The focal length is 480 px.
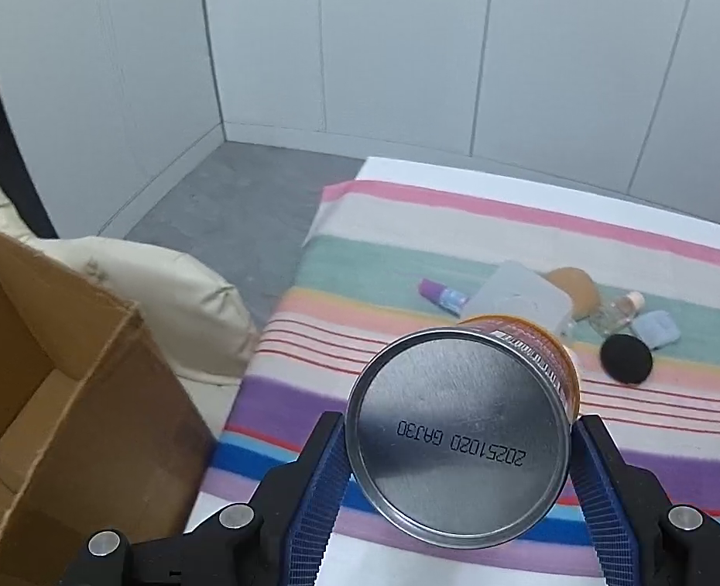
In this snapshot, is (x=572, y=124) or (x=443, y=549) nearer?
(x=443, y=549)

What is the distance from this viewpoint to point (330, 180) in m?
1.411

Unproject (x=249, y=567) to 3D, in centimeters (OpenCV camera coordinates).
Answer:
(-2.1, 4.6, 7.0)

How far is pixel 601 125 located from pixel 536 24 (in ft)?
1.049

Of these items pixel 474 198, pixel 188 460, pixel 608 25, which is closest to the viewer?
pixel 188 460

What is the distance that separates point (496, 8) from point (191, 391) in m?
1.064

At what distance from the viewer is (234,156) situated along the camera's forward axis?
1.557 meters

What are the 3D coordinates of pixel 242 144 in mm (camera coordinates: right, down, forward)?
(-434, -521, 1611)

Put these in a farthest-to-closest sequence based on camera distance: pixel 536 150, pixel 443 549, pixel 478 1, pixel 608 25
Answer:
pixel 536 150, pixel 478 1, pixel 608 25, pixel 443 549

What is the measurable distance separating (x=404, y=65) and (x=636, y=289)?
0.984 m

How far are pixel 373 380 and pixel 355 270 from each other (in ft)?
1.242

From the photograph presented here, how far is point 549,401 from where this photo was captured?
0.098 meters

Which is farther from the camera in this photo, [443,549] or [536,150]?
[536,150]

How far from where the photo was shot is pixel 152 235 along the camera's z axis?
51.42 inches

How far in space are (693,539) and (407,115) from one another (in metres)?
1.366

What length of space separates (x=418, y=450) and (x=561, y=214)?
509 millimetres

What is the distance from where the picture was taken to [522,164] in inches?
49.71

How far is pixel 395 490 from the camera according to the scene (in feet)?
0.363

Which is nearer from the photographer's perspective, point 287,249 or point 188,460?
point 188,460

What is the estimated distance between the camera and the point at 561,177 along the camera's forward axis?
1235mm

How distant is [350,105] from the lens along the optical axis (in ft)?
4.448

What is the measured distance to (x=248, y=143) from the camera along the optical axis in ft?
5.284

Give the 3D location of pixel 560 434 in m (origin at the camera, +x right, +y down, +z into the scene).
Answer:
(0.045, 0.032, 0.097)
